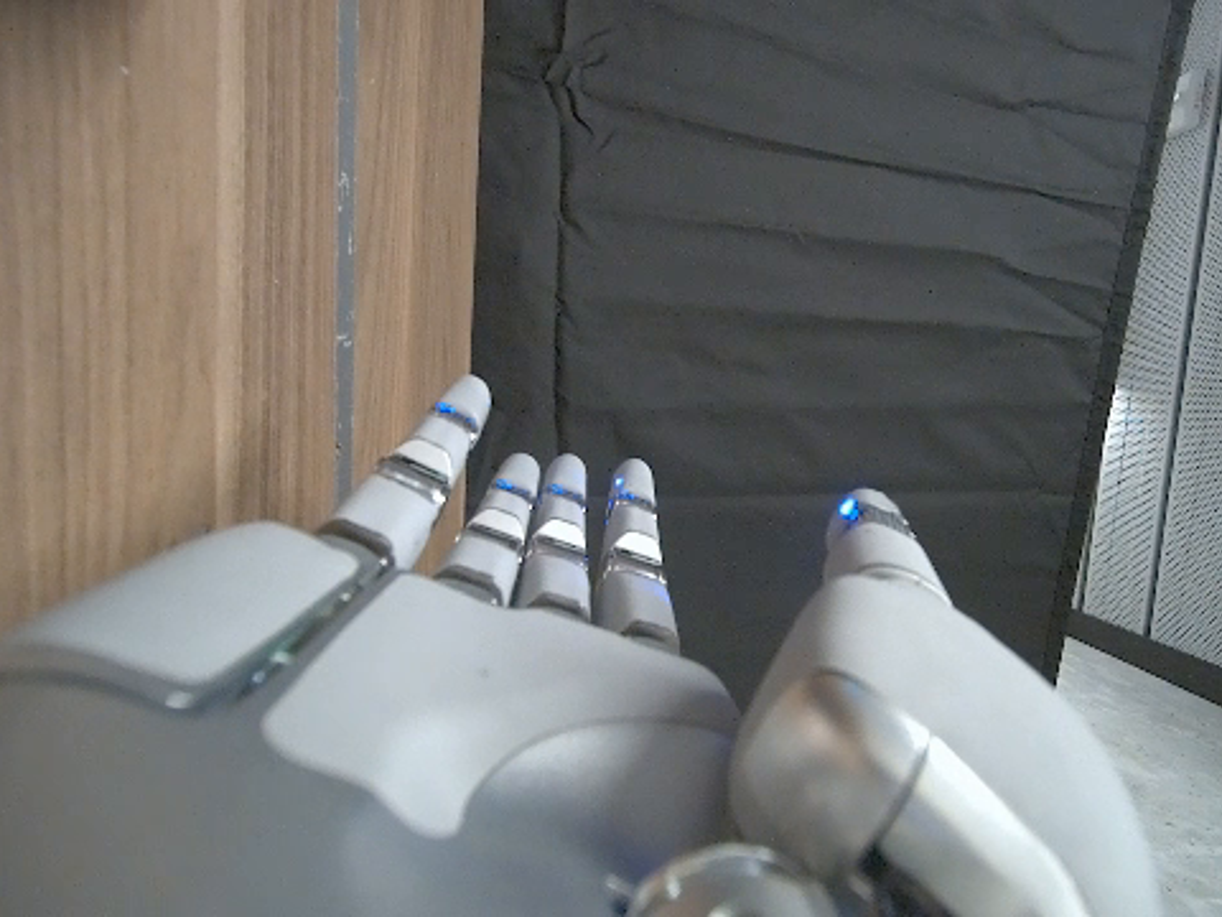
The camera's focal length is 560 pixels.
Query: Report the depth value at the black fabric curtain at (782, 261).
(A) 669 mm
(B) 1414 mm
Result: A
